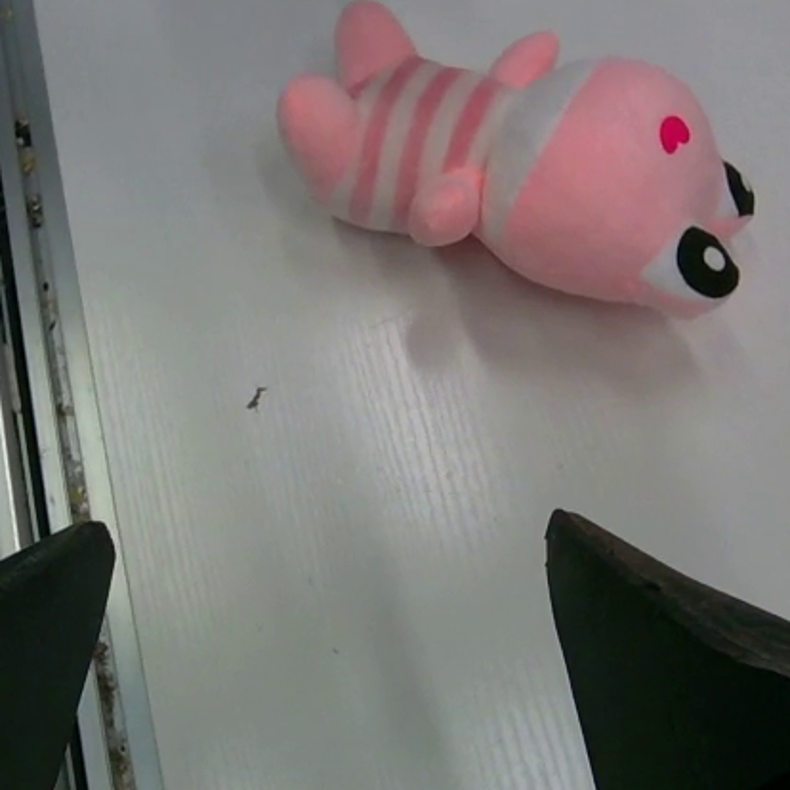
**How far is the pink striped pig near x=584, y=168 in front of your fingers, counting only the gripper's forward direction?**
About 163 mm.

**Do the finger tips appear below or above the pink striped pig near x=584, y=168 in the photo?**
Below.

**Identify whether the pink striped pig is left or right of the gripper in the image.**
Right.

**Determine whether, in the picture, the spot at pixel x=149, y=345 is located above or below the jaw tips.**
Above.

